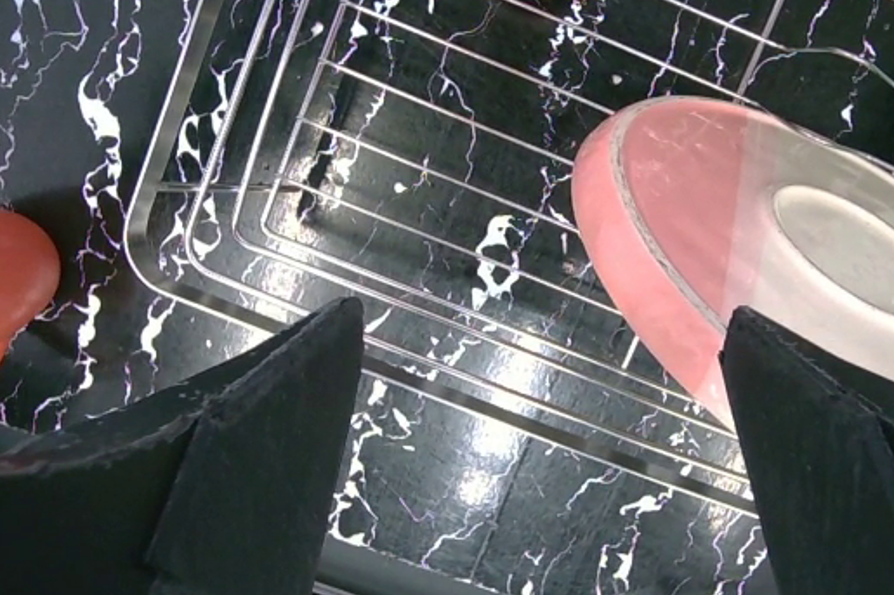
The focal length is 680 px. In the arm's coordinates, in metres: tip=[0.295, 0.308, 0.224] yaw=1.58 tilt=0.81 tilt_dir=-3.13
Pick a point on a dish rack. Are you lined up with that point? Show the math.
Dish rack: pixel (342, 89)
Where the gripper would land if it went straight down: (541, 246)
Offset right in the image ≈ -0.101 m
Offset up in the image ≈ 0.082 m
Image right, in the arm's axes = (cos(yaw), sin(yaw)) = (cos(1.58), sin(1.58)) = (-0.009, 1.000)
Image up, in the arm's axes = (-sin(yaw), cos(yaw)) = (-1.000, -0.009)
Move = offset right · image right + offset up · image up = -0.101 · (-0.009, 1.000) + 0.082 · (-1.000, -0.009) = (-0.081, -0.102) m
Target = tip + move = (0.295, 0.308) + (-0.081, -0.102) = (0.214, 0.206) m
Length of the move = √((-0.081)² + (-0.102)²) = 0.130 m
Lined up (within 0.02 m)? 0.130 ≥ 0.02, so no
